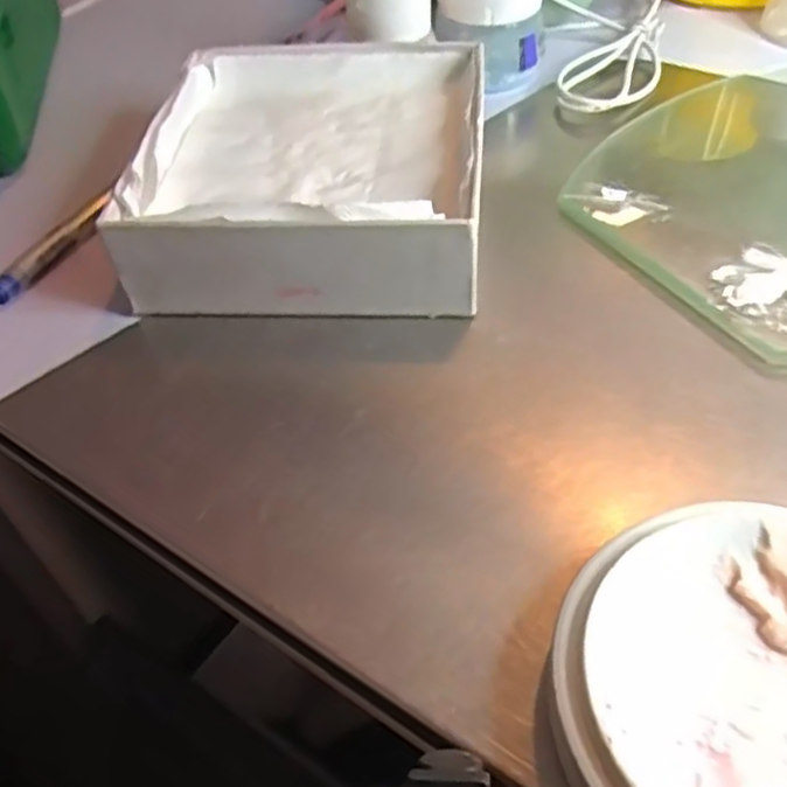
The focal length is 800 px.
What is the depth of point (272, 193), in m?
0.285
